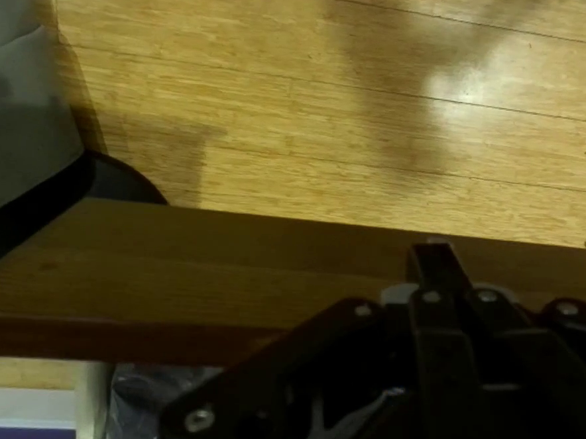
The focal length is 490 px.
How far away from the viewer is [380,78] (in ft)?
2.803

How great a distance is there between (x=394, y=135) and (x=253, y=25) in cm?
31.0

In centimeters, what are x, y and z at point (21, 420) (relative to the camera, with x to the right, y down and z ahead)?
(-51.4, 38.5, 98.0)

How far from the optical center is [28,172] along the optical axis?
77.2cm

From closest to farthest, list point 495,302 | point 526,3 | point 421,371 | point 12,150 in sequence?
point 421,371 → point 495,302 → point 12,150 → point 526,3

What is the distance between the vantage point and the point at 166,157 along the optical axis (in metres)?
0.892

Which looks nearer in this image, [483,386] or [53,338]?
[483,386]

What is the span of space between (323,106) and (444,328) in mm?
797

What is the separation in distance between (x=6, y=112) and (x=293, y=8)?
1.524 ft

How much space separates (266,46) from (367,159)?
0.878 ft

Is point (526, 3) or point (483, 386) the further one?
point (526, 3)

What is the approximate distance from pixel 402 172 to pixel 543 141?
282 millimetres

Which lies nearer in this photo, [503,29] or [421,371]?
[421,371]

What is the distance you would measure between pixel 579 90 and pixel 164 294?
3.107ft

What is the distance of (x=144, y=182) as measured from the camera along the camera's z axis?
35.20 inches

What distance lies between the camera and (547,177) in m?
0.923

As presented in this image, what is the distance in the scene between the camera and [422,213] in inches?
36.98

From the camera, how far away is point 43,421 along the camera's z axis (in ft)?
3.220

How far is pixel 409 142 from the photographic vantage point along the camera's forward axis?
0.893m

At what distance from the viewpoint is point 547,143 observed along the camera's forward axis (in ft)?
2.957

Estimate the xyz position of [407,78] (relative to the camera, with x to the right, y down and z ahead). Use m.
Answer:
(0.205, -0.253, 0.856)

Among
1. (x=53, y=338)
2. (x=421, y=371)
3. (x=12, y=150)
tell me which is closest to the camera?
(x=421, y=371)

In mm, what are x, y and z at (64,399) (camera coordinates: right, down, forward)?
(-459, 366, 1033)
